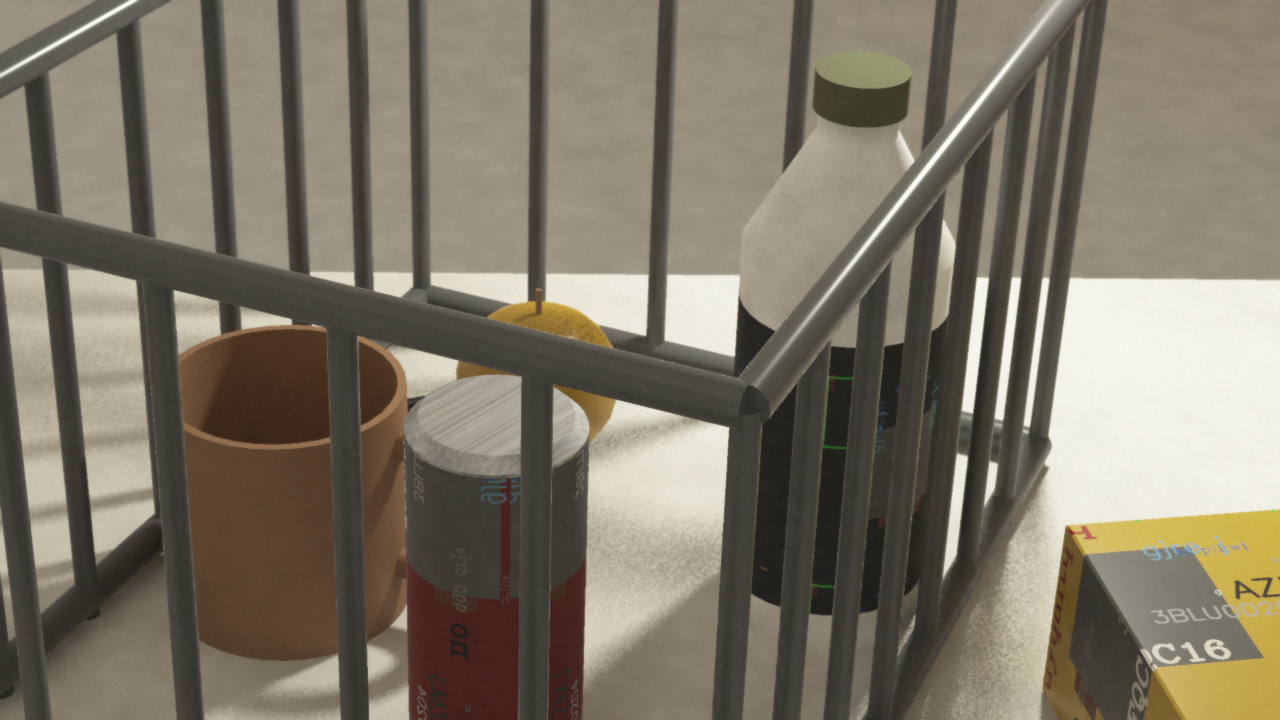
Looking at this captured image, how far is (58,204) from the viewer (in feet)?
2.434

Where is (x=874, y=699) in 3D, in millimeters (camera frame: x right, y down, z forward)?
(74, 107, 758)

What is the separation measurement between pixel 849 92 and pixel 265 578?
0.246m

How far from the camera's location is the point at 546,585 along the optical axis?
601 millimetres

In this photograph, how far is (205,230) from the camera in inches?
98.30

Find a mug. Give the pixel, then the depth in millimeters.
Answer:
[286,490], 768 millimeters

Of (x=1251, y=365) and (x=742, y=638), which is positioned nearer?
(x=742, y=638)

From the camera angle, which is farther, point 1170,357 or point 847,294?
point 1170,357

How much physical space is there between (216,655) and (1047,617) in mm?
286

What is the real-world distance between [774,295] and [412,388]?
0.797 feet

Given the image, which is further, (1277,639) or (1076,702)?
(1076,702)

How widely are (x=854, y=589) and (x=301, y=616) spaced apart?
0.206 metres

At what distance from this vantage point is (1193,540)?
761 mm

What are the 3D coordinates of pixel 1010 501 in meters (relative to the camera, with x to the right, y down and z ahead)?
(0.136, 0.052, 0.878)

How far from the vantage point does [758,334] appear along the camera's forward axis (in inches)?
30.38

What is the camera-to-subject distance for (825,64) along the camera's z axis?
2.461 ft

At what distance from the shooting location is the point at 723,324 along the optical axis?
1.015m

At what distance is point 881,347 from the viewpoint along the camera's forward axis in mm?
644
